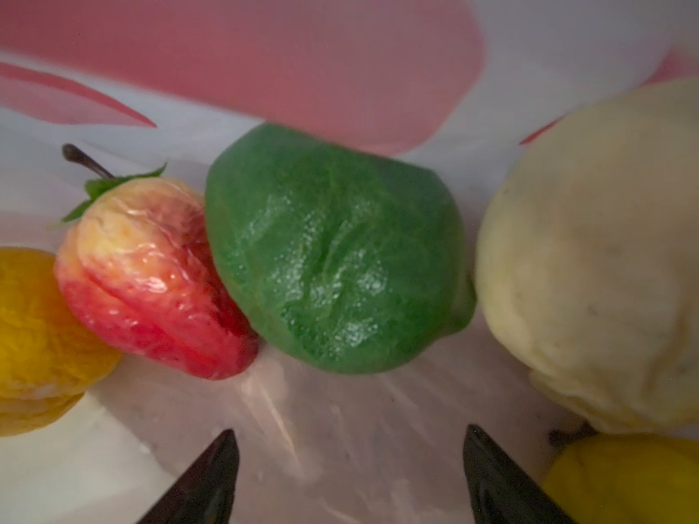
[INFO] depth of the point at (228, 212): 3.2 in
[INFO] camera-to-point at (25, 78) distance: 6.8 in
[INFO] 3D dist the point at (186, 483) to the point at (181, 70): 7.0 in
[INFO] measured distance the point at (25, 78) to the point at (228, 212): 7.9 in
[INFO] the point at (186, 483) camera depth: 2.7 in
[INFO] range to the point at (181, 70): 6.2 in
